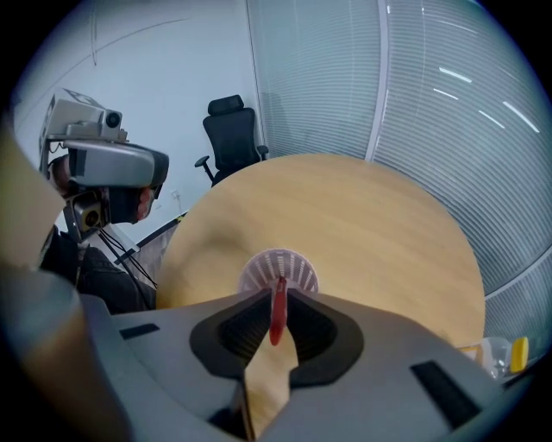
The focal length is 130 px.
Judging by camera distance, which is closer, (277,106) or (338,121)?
(338,121)

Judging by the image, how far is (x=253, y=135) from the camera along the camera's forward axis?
3.862 feet

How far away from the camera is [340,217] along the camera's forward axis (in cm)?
31.3

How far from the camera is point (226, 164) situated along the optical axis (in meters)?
1.294

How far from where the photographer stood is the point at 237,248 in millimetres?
279

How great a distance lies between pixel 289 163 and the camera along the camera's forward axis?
1.832 feet

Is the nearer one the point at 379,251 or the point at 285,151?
the point at 379,251

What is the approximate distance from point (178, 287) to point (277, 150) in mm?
1347

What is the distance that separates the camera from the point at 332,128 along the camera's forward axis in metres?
0.659

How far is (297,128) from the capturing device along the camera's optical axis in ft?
2.836

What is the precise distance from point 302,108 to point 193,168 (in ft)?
4.155

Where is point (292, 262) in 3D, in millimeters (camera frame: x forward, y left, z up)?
(160, -20, -48)

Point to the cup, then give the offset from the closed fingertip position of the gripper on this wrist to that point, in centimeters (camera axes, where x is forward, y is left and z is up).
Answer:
[278,268], offset (6.7, -0.8, -0.8)

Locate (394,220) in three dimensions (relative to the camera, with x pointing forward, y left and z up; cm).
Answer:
(28.9, -32.5, 1.2)

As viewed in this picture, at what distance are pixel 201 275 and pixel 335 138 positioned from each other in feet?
3.090

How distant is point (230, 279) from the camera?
231 millimetres

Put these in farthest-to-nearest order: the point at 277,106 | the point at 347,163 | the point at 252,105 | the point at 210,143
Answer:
1. the point at 210,143
2. the point at 252,105
3. the point at 277,106
4. the point at 347,163

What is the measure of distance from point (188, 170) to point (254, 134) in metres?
0.839
